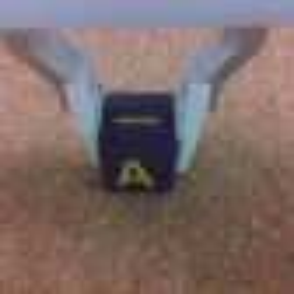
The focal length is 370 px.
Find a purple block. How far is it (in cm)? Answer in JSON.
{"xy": [138, 145], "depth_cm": 16.1}
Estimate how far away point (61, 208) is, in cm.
17.4
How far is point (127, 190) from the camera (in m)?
0.178
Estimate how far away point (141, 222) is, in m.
0.173
